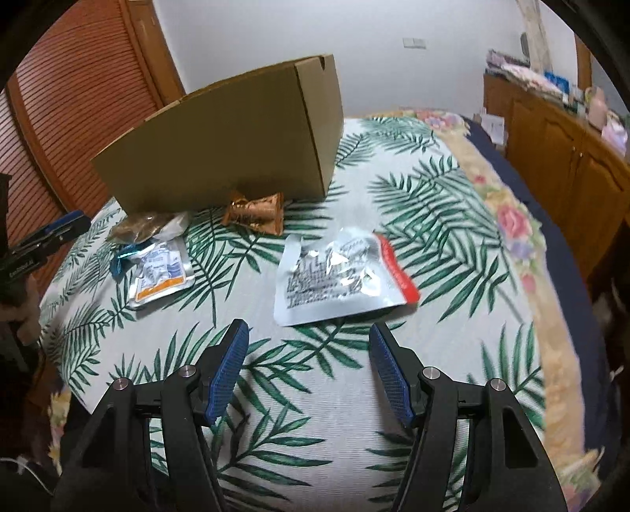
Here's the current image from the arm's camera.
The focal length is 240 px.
Prompt: How much extra depth does the red strip located at <395, 268> have over the surface at <449, 358>? (in inches)
Response: 1.5 inches

Prompt: the surface at <405, 362> vs the surface at <393, 103>, which is further away
Response: the surface at <393, 103>

Prompt: In this picture, how far from the camera is the surface at <506, 344>? (in inches)
Response: 3.9 inches

